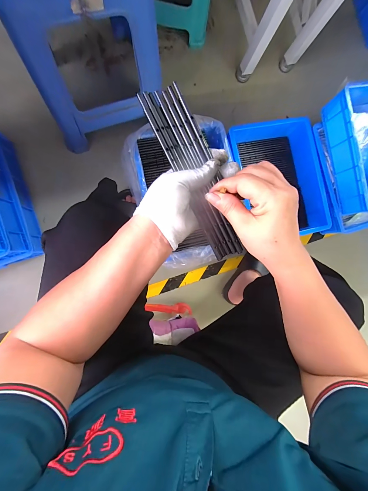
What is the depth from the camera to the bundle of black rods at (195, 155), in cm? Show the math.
Edge pixels: (157, 91), (239, 254)
Physical span parallel to the image plane ≈ 23.3 cm
Apparent span = sqrt((239 - 157)^2 + (254 - 91)^2) = 182 px
Focal length ≈ 220 px
Distance = focal length * physical span / apparent span = 220 * 23.3 / 182 = 28.2 cm
